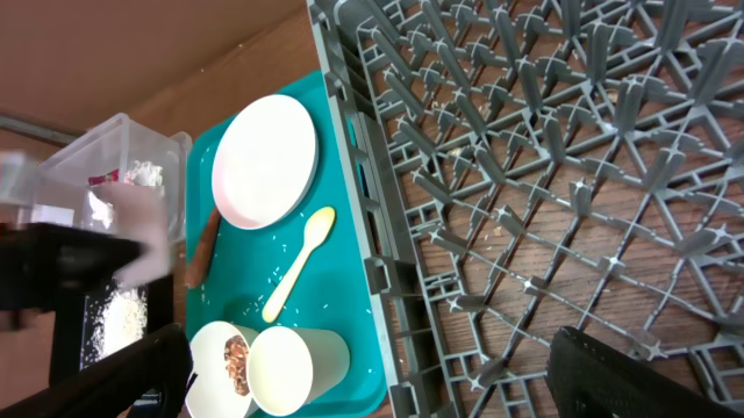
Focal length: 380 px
[request] If the left and right halves of the photo were swapped, would the part of the teal plastic serving tray seen at (254, 253) end up in the right half?
[reply] Yes.
[request] Would the grey dish rack seen at (631, 91) mostly fit inside a crop of the image's left half?
[reply] No.
